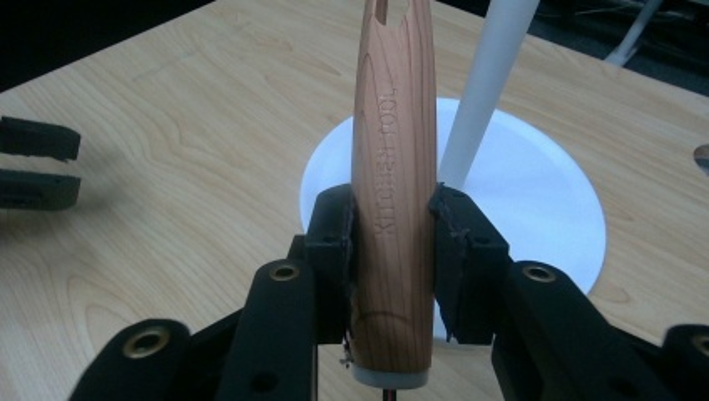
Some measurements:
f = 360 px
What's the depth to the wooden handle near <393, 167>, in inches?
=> ~3.6 in
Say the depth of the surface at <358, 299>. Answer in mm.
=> ~92 mm
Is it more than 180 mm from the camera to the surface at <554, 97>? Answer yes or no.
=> yes
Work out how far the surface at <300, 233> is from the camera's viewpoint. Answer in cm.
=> ~25.4 cm
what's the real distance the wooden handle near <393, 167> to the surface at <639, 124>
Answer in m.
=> ~0.334 m
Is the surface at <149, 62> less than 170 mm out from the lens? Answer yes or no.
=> no
